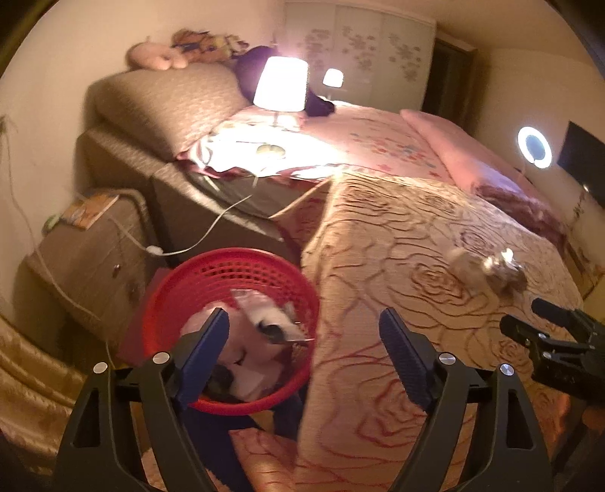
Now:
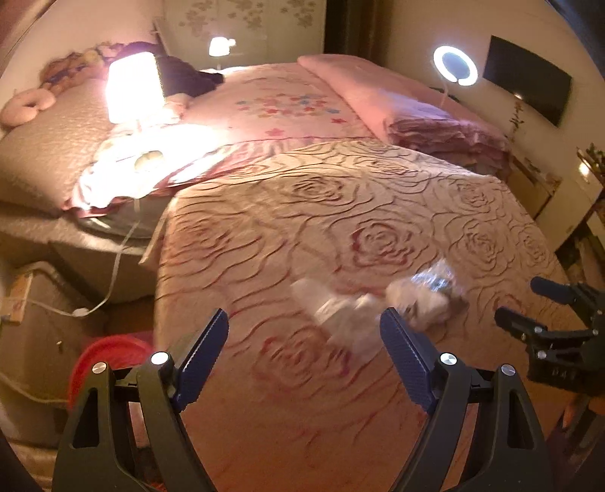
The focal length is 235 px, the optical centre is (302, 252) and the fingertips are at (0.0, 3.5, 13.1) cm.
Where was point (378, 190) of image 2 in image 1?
[474, 217]
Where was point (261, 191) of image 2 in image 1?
[405, 191]
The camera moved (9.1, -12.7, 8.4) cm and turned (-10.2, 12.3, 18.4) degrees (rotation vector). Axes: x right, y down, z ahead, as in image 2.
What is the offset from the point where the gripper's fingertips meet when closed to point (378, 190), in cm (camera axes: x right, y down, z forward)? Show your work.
Same point in image 1: (474, 217)
Lens distortion: too large to triangulate
Estimated depth: about 27.6 cm
Right of the camera: about 9.6 cm
Down from the camera: about -7.8 cm
From the fingertips = (right, down, depth) - fingertips = (9.6, -7.8, 27.6) - (0.0, 3.5, 13.1) = (9.6, -11.3, 14.5) cm
Between the fingers? no
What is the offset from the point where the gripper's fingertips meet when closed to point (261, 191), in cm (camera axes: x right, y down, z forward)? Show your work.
Same point in image 1: (405, 191)
Lens distortion: too large to triangulate
Estimated depth: about 25.9 cm
Right of the camera: about -4.7 cm
Down from the camera: about -7.0 cm
From the fingertips = (right, down, depth) - fingertips = (-4.7, -7.0, 25.9) - (0.0, 3.5, 13.1) = (-4.7, -10.5, 12.8) cm
Between the fingers? no
